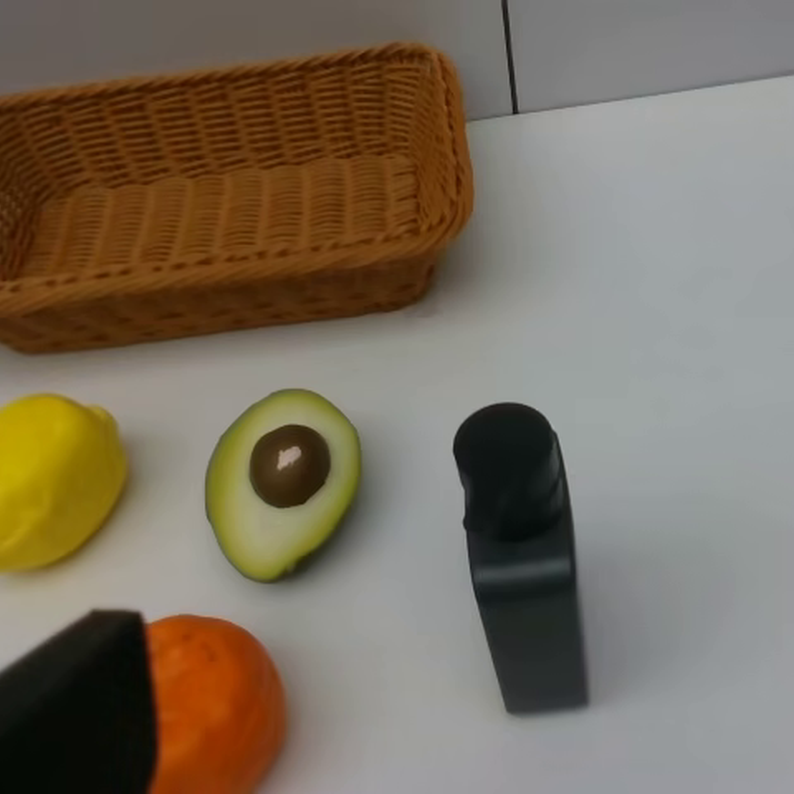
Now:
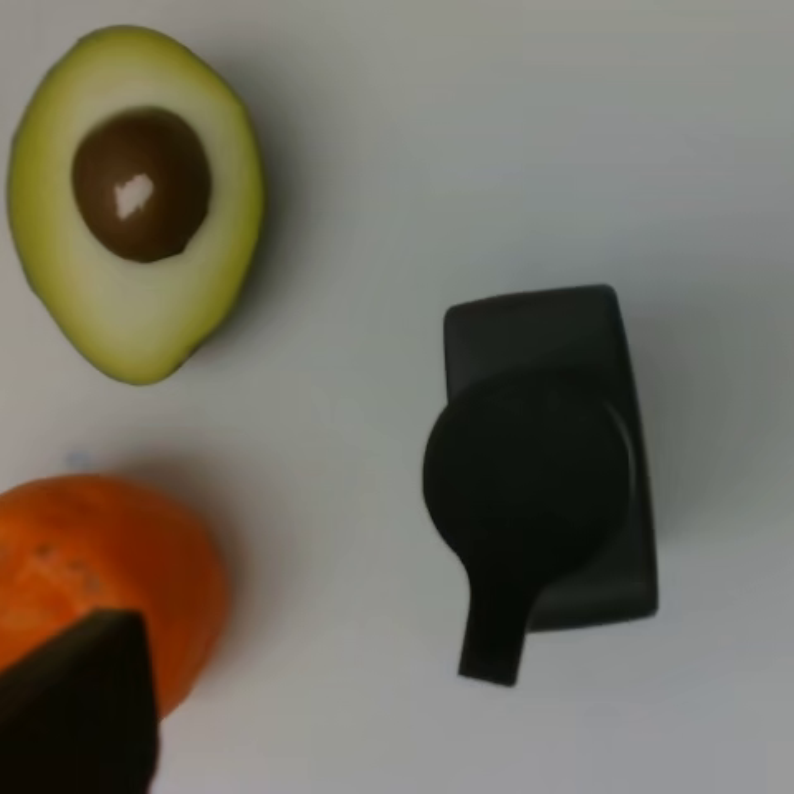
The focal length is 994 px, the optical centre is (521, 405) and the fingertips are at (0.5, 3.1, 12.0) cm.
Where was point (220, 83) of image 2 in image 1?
[344, 420]
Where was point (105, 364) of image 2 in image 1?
[239, 567]
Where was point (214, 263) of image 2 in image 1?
[321, 511]
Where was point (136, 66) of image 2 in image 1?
[299, 406]
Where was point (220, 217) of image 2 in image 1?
[331, 487]
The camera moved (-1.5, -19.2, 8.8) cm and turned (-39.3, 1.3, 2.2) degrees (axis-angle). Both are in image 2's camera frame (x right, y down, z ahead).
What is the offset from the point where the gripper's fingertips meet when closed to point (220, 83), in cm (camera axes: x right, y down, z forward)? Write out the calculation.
Match in image 1: (344, 420)
Lens distortion: small
Without the rotation = (344, 420) rotated by (39.3, -1.3, -2.2) degrees = (253, -375)
Parallax in y = -375 − 83 = -458 px
Pixels from centre = -375 − 405 = -780 px
Depth = (focal length × move down − pixels from centre × move ahead) ÷ parallax = (994 × (-19.2) − (-780) × 8.8) ÷ (-458) = (-19084.8 − (-6864)) ÷ (-458) = -12220.8 ÷ (-458) = 26.7 cm
Right of the camera ≈ -7.9 cm
Down from the camera ≈ -8.5 cm
Offset = (right, down, depth) − fingertips = (-7.9, -8.5, 26.7) − (0.5, 3.1, 12.0) = (-8.4, -11.6, 14.7) cm
Between the fingers? no
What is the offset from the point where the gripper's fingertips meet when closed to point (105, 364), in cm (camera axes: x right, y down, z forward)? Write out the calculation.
Match in image 1: (239, 567)
Lens distortion: small
Without the rotation = (239, 567) rotated by (39.3, -1.3, -2.2) degrees = (166, -157)
Parallax in y = -157 − 364 = -521 px
Pixels from centre = -157 − 405 = -562 px
Depth = (focal length × move down − pixels from centre × move ahead) ÷ parallax = (994 × (-19.2) − (-562) × 8.8) ÷ (-521) = (-19084.8 − (-4945.6)) ÷ (-521) = -14139.2 ÷ (-521) = 27.1 cm
Right of the camera = (x − centre x) × depth ÷ focal length = (105 − 521) × 27.1 ÷ 994 = -11.3 cm
Down from the camera = (y − centre y) × depth ÷ focal length = (364 − 405) × 27.1 ÷ 994 = -1.1 cm
Offset = (right, down, depth) − fingertips = (-11.3, -1.1, 27.1) − (0.5, 3.1, 12.0) = (-11.8, -4.2, 15.1) cm
Between the fingers? no
